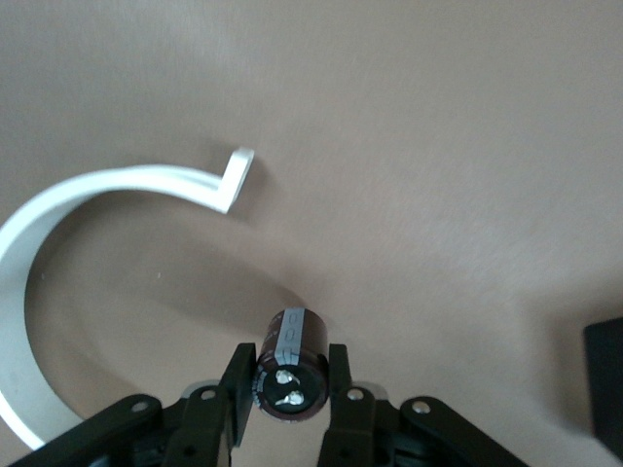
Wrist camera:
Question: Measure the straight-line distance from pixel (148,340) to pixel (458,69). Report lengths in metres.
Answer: 0.199 meters

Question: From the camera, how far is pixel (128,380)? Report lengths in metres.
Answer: 0.196 meters

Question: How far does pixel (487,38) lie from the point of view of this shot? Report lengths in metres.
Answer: 0.168 meters

